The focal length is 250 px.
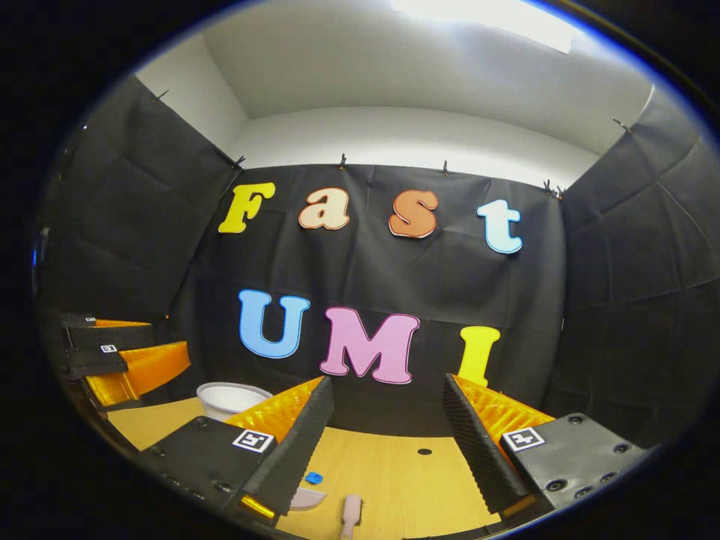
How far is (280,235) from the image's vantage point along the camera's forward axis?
1133mm

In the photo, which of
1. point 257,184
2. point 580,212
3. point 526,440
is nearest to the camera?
point 526,440

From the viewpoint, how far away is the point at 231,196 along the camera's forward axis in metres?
1.215

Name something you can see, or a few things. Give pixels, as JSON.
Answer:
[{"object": "white garbage bin", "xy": [231, 398]}, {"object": "broom", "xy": [349, 513]}, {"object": "blue trash", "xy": [313, 478]}]

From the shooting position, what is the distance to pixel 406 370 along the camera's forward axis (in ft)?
3.142

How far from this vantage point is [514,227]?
1.014 m

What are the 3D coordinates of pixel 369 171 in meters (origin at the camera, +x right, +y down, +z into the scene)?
(0.041, -0.583, 1.193)

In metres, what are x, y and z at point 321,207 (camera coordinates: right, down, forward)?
(-0.189, -0.350, 1.166)

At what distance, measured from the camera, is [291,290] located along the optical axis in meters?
1.087

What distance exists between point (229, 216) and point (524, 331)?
5.280 feet

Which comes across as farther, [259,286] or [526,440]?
[259,286]

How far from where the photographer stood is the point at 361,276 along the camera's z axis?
1.069 meters

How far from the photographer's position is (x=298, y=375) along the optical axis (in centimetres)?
99.7

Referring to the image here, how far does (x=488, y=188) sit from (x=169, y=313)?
1717 millimetres

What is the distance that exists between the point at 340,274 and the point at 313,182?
0.575 meters

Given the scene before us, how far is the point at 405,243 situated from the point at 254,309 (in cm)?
77.6

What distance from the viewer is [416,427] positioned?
887 mm

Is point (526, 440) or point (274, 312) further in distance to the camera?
point (274, 312)
